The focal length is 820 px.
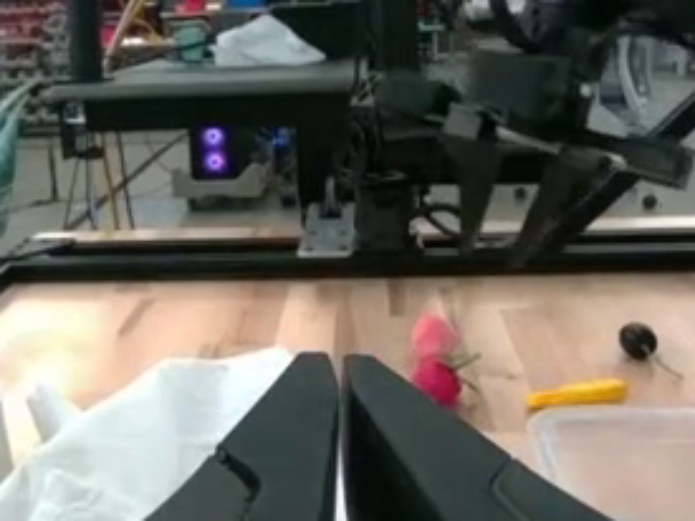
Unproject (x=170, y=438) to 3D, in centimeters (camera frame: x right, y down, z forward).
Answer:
(-9.7, 9.7, 43.9)

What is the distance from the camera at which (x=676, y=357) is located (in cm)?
59.0

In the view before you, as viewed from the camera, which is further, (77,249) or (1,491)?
(77,249)

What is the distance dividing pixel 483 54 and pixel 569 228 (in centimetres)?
31.9

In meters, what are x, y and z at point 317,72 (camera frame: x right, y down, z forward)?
(-0.043, -0.255, 1.108)

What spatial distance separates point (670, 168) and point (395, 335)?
0.797ft

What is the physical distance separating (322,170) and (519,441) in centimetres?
61.7

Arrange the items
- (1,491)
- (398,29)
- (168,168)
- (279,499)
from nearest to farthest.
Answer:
(279,499) < (1,491) < (398,29) < (168,168)

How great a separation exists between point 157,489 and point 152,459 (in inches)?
0.70

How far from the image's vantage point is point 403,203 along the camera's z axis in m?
0.767

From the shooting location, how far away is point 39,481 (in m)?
0.361

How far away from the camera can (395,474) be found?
0.251ft

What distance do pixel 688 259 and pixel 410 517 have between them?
747 millimetres

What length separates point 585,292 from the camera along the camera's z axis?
0.714 m

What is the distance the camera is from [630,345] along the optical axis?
0.597 m

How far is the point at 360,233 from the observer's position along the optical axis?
78.6cm

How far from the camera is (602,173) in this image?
48.9 cm

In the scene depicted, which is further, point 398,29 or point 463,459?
point 398,29

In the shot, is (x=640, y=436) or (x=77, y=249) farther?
(x=77, y=249)

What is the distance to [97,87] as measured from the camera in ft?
3.576

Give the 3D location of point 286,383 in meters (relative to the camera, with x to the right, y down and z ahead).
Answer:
(-0.007, 0.014, 0.096)

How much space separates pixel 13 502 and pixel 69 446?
3.9 cm

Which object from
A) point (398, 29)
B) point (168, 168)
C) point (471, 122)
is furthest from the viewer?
point (168, 168)
